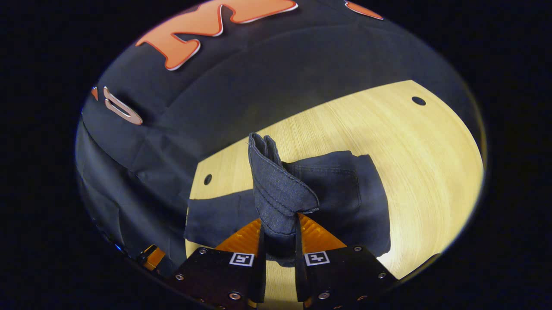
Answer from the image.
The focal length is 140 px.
### Which one's nearer, pixel x=180, y=201 or pixel x=282, y=59?
Pixel x=282, y=59

### Pixel x=219, y=97 vs pixel x=225, y=161: is the first one nearer the camera? Yes or no?
Yes

### How far from pixel x=252, y=253 is pixel x=219, y=97?
~0.421 m

### What is the depth value of pixel x=252, y=253?
~0.072 m

### What depth does the camera see pixel x=202, y=250 at?
~0.063 m

### I want to know how far pixel x=213, y=139 is from the camera.
~0.533 m

